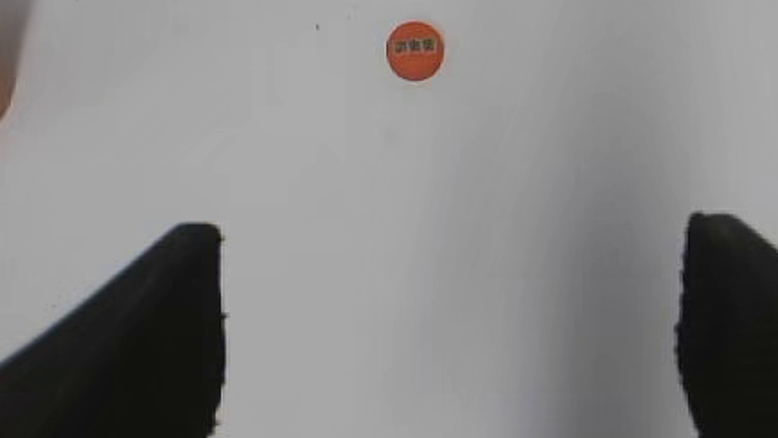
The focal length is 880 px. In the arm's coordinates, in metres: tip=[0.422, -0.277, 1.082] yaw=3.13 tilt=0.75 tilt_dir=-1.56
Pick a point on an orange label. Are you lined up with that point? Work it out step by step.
Orange label: pixel (414, 43)
Where the gripper would land, going straight down: (459, 368)
Error right in the picture ≈ -0.022 m
Error up in the picture ≈ 0.162 m
Picture right, in the arm's axes = (cos(yaw), sin(yaw)) = (cos(3.13), sin(3.13)) = (-1.000, 0.012)
Picture up, in the arm's axes = (-sin(yaw), cos(yaw)) = (-0.012, -1.000)
Move = error right × picture right + error up × picture up = -0.022 × (-1.000, 0.012) + 0.162 × (-0.012, -1.000) = (0.020, -0.162) m
Target = tip + move = (0.422, -0.277) + (0.020, -0.162) = (0.442, -0.439) m
Length of the move = √(0.020² + (-0.162)²) = 0.163 m
Lined up (within 0.02 m)? 0.163 ≥ 0.02, so no
